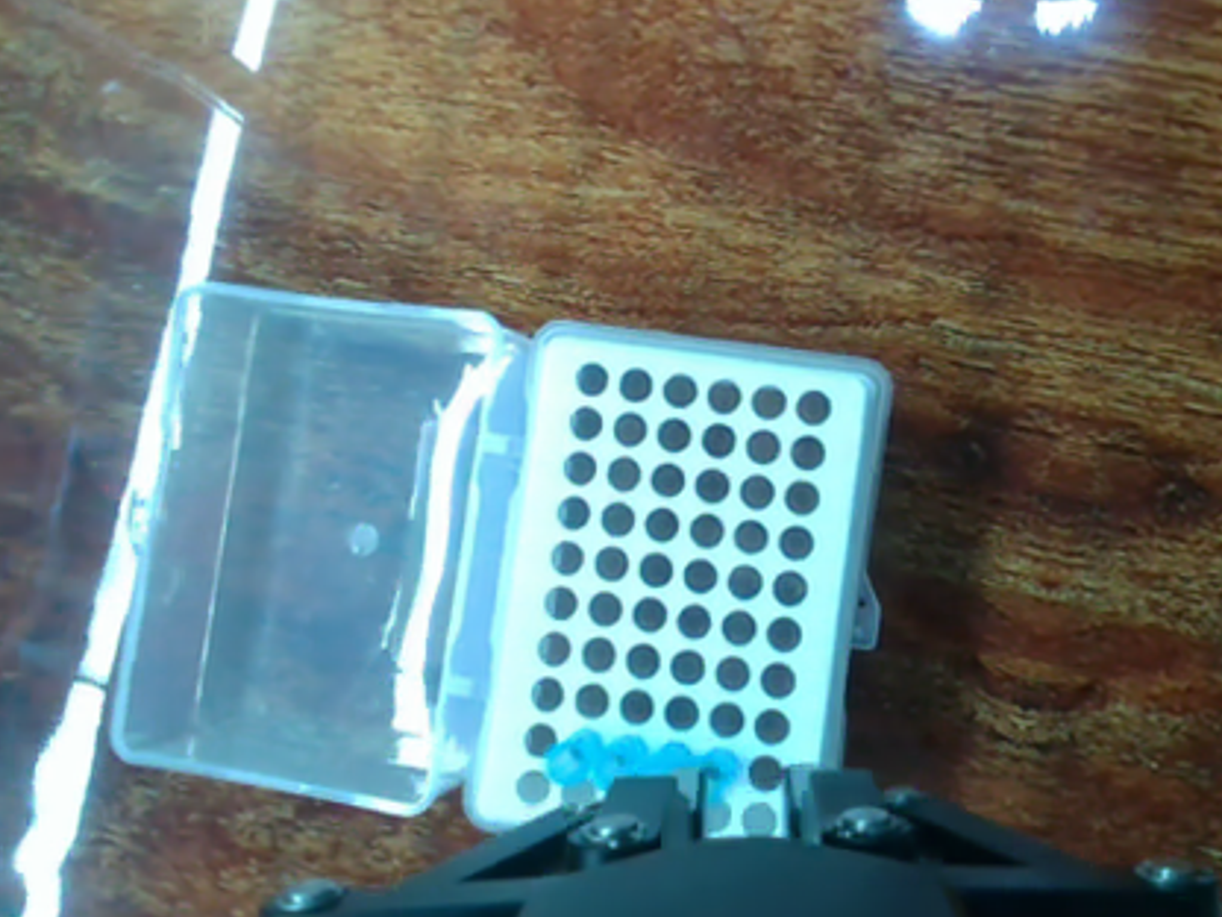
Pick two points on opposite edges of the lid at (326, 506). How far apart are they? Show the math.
Physical span ≈ 13.2 cm
Edges: (288, 789), (355, 303)
Span in the image = √((355 - 288)² + (789 - 303)²) = 491 px
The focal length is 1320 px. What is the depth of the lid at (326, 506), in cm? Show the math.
Depth = focal length × physical span / span in the image = 1320 × 13.2 / 491 = 35.5 cm
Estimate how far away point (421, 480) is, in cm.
36.4
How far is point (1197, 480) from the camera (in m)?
0.357
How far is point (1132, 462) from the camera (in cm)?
35.8
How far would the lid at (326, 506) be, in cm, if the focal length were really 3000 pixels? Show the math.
Depth = focal length × physical span / span in the image = 3000 × 13.2 / 491 = 80.7 cm
